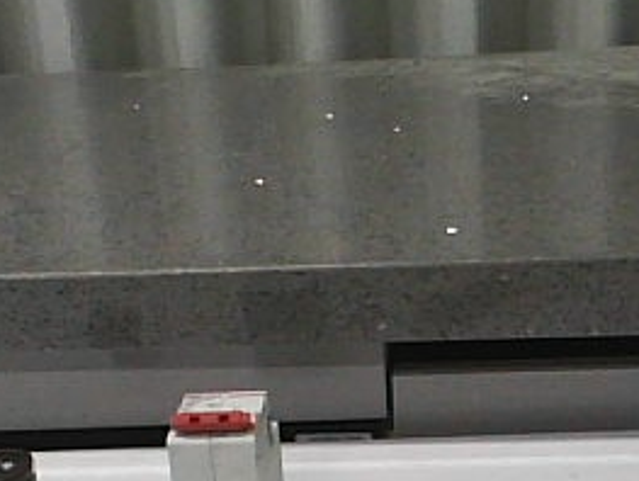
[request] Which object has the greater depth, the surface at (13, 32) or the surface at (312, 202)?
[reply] the surface at (13, 32)
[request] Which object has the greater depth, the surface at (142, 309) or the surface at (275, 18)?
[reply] the surface at (275, 18)
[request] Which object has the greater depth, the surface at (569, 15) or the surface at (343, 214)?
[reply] the surface at (569, 15)
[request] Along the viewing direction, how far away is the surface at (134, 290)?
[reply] 0.555 metres
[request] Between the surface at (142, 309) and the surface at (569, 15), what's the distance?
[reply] 0.672 metres
